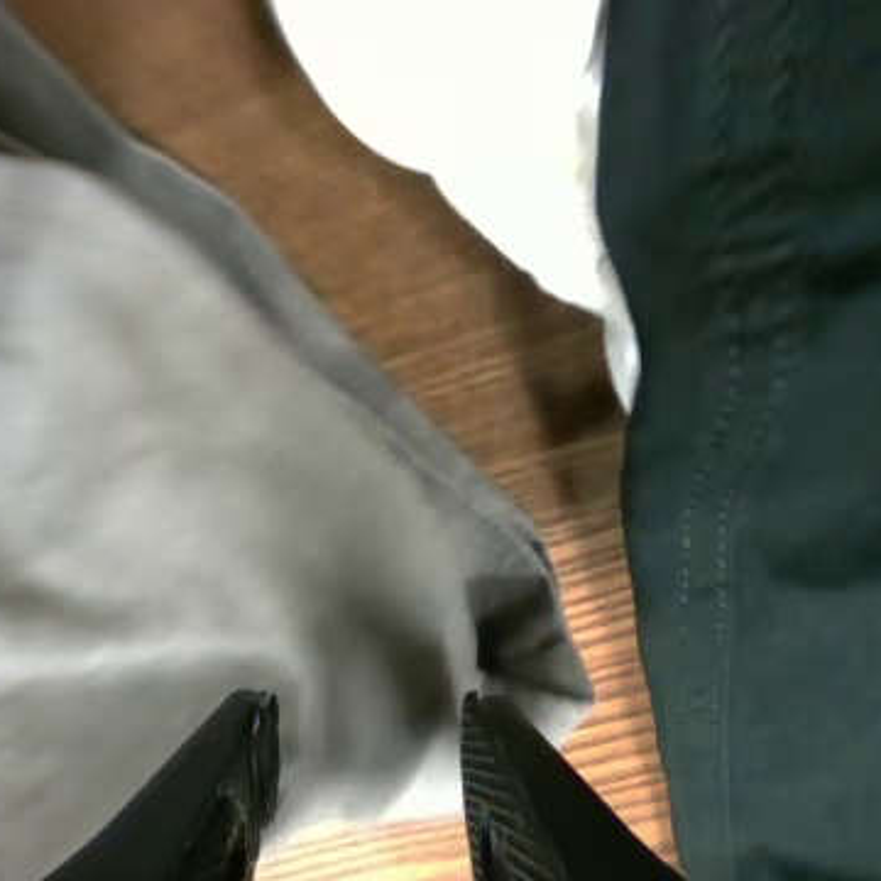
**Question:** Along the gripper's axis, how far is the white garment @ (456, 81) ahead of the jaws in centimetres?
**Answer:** 1.8cm

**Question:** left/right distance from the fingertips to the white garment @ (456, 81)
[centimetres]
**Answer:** right: 0.9cm

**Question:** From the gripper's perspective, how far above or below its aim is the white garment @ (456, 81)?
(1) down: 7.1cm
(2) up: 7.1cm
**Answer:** 2

